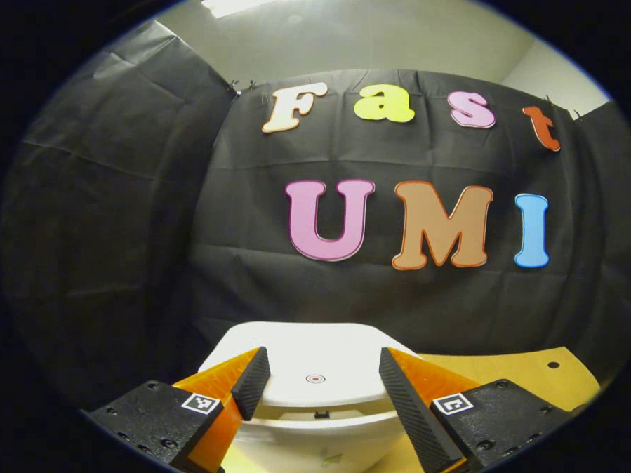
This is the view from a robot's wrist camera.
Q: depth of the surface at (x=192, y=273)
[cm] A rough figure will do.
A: Its depth is about 83 cm.
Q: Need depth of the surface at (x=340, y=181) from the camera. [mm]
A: I'd say 661 mm.
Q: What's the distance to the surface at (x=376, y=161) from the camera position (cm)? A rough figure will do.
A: Estimated at 63 cm.
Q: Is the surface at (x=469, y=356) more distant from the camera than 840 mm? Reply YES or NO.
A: NO
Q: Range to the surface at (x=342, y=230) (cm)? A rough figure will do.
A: Maybe 67 cm.
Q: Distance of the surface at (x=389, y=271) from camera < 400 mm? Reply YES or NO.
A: NO
